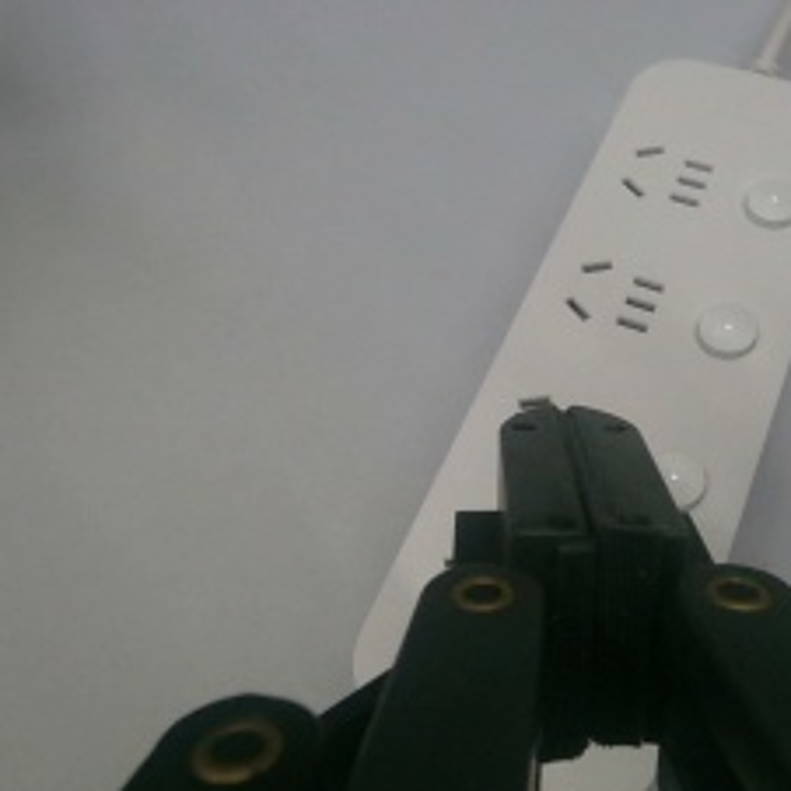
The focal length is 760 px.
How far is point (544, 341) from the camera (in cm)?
19.0
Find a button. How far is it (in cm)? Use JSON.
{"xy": [726, 330], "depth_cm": 18.5}
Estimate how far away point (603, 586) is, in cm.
7.7
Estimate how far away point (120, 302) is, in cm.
24.5
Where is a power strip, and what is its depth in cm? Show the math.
Position in the image: (656, 327)
Endpoints: (506, 343), (754, 466)
Apparent span = √((754 − 506)² + (466 − 343)²) = 277 px
True span ≈ 6.6 cm
Depth = focal length × true span ÷ apparent span = 760 × 6.6 ÷ 277 = 18.1 cm
